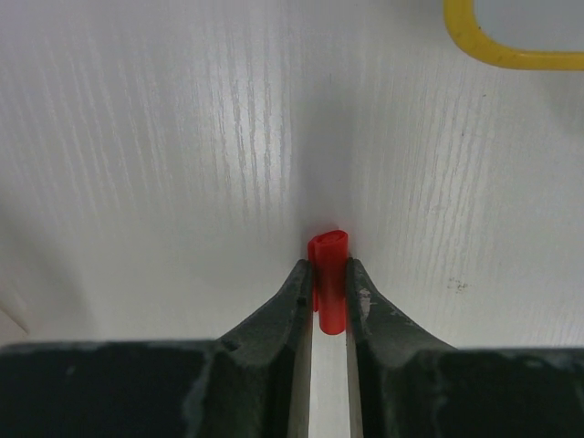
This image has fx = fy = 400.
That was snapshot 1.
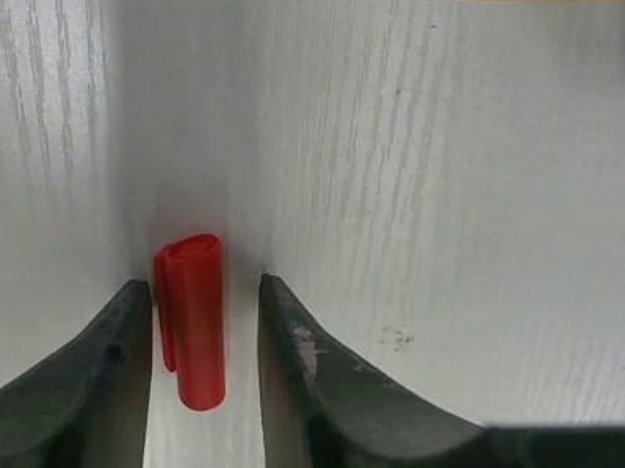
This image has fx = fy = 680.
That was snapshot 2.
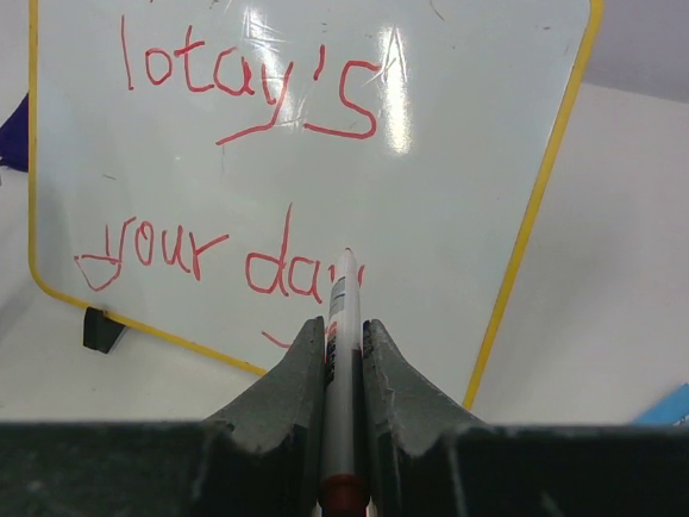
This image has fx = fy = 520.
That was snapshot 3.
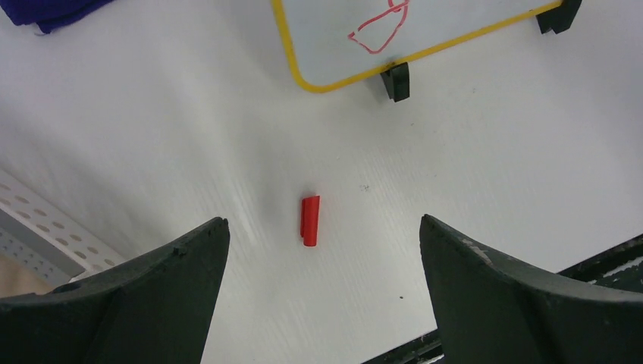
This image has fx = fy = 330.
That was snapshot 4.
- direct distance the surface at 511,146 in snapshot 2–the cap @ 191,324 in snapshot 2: 0.075 meters.
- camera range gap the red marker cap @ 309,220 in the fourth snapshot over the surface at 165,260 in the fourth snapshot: 0.174 meters.
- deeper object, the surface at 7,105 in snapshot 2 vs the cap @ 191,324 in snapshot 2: The cap @ 191,324 in snapshot 2.
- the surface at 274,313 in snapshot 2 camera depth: 0.119 meters.
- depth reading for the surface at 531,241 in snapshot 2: 0.154 meters.
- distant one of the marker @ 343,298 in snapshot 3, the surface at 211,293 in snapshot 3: The surface at 211,293 in snapshot 3.
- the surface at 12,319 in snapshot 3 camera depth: 0.422 meters.
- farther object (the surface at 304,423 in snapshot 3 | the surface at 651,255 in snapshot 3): The surface at 651,255 in snapshot 3.
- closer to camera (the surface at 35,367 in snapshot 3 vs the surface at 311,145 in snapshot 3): The surface at 311,145 in snapshot 3.
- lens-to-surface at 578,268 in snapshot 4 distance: 0.304 meters.
